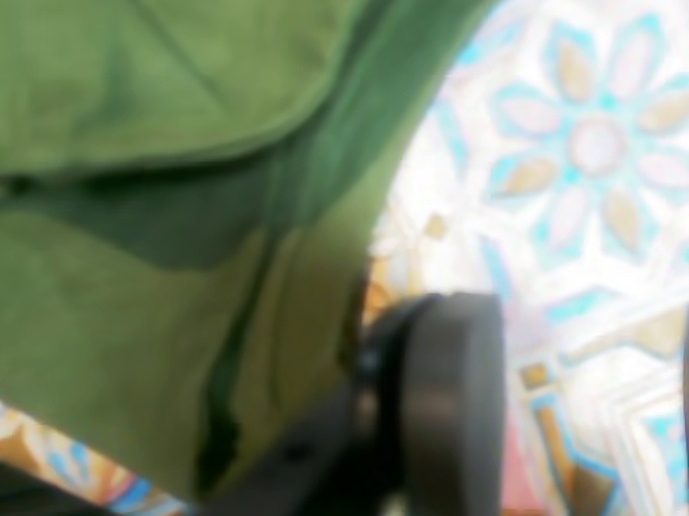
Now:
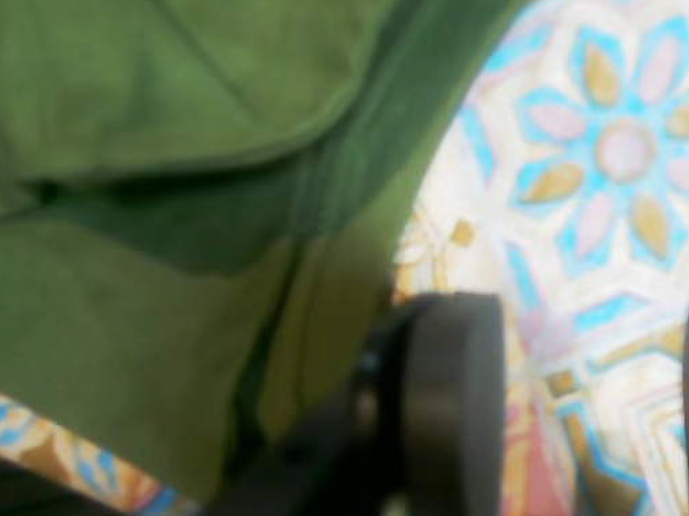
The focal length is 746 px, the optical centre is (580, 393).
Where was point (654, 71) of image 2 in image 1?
[626, 67]
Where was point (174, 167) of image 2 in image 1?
[148, 159]
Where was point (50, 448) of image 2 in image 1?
[20, 439]
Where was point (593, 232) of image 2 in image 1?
[566, 226]
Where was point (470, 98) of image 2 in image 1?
[444, 91]
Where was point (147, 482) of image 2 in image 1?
[120, 474]
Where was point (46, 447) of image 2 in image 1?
[16, 438]
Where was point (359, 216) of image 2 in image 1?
[333, 208]
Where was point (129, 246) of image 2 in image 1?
[103, 238]
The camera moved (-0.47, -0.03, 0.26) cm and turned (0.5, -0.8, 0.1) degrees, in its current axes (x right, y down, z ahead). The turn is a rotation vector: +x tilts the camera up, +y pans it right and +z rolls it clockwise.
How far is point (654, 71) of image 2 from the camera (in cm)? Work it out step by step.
Match in image 1: (626, 67)
Lens distortion: small
Without the rotation = (626, 67) rotated by (-0.5, 0.8, -0.1) degrees = (636, 74)
Disparity in x = 636 − 654 = -18 px
Pixels from centre = 636 − 580 = 56 px
Depth = (focal length × move right − pixels from centre × move ahead) ÷ disparity = (746 × (-0.47) − 56 × 0.26) ÷ (-18) = (-350.62 − 14.56) ÷ (-18) = -365.18 ÷ (-18) = 20.3 cm
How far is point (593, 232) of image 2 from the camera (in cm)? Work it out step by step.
Match in image 1: (566, 226)
Lens distortion: small
Without the rotation = (566, 226) rotated by (-0.5, 0.8, -0.1) degrees = (576, 233)
Disparity in x = 576 − 593 = -17 px
Pixels from centre = 576 − 580 = -4 px
Depth = (focal length × move right − pixels from centre × move ahead) ÷ disparity = (746 × (-0.47) − (-4) × 0.26) ÷ (-17) = (-350.62 − (-1.04)) ÷ (-17) = -349.58 ÷ (-17) = 20.6 cm
